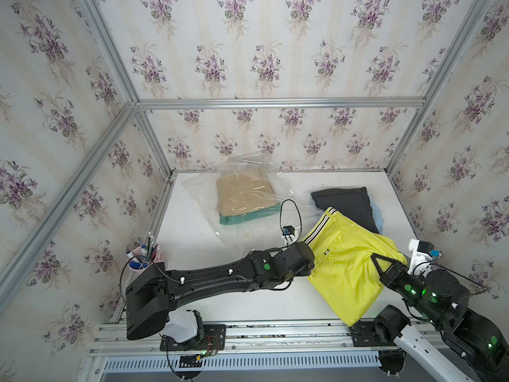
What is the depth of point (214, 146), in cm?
115.8
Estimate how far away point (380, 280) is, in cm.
57.7
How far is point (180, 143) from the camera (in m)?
1.136
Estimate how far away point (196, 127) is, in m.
1.073
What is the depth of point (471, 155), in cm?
79.3
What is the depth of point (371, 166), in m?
1.279
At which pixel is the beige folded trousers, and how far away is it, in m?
(246, 190), 1.003 m
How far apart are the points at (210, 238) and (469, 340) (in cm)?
82.4
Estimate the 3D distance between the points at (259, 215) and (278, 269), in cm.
43.7
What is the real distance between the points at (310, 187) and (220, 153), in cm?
48.4
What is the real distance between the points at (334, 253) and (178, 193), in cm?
79.6
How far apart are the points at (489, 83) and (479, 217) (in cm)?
42.4
